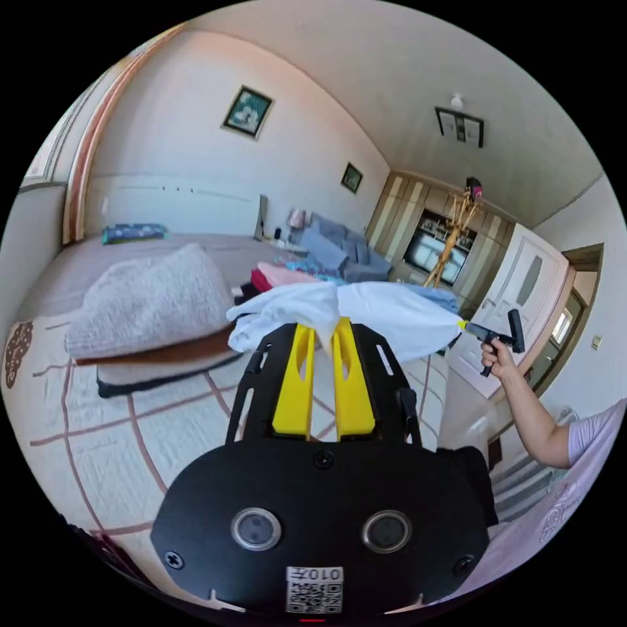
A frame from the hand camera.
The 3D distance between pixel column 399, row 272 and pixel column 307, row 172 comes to 296 cm.
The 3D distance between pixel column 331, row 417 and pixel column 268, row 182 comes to 257 cm.
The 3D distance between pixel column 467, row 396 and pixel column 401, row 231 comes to 367 cm.
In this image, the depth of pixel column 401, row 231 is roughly 376 cm.
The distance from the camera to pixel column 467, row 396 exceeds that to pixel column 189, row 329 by 147 cm.
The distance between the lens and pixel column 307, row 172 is 219 cm.
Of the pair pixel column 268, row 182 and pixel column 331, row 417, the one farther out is pixel column 268, row 182.
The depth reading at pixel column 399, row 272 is 398 cm.
